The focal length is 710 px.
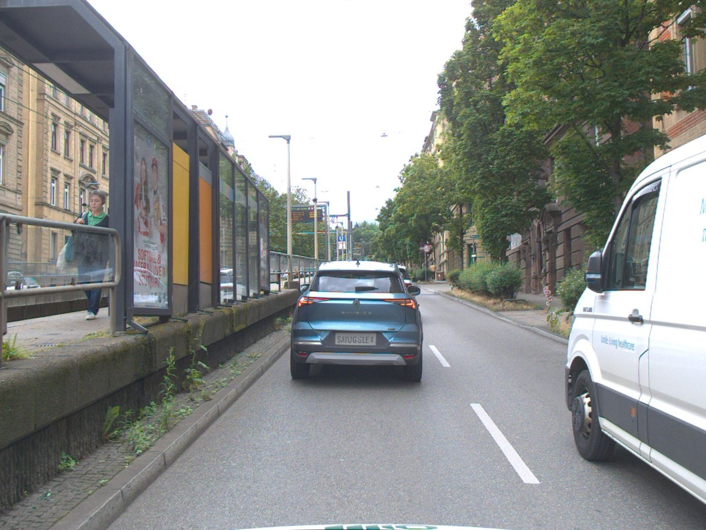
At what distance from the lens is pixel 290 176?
20.0 metres

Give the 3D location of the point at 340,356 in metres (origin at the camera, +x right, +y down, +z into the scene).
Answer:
(-0.15, 1.04, 8.50)

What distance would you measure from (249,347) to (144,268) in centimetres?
495

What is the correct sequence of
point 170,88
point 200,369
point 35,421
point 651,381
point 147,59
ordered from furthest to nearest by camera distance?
point 170,88 > point 200,369 > point 147,59 > point 651,381 > point 35,421

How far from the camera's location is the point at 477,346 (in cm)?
1399

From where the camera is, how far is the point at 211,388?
7892 mm

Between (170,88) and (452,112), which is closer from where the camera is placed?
(170,88)

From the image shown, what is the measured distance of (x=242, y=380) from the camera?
866cm

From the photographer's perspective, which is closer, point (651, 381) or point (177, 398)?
point (651, 381)

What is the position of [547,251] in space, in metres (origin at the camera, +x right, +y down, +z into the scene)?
(8.47, -0.53, 31.19)

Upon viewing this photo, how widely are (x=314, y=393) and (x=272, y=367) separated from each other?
6.81 feet

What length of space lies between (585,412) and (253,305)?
682 centimetres

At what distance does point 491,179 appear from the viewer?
25.4 meters

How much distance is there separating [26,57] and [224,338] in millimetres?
3971

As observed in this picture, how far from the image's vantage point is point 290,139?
2008cm

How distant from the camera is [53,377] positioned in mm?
4271

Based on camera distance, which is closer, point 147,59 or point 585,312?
point 585,312

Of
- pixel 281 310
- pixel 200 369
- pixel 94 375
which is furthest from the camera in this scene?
pixel 281 310

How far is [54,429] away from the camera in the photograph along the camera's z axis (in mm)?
4440

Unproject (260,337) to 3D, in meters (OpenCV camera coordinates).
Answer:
(-1.66, 1.25, 12.87)

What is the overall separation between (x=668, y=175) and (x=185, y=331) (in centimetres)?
485

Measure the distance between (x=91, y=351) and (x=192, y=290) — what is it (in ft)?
12.5

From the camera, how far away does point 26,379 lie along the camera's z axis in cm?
401
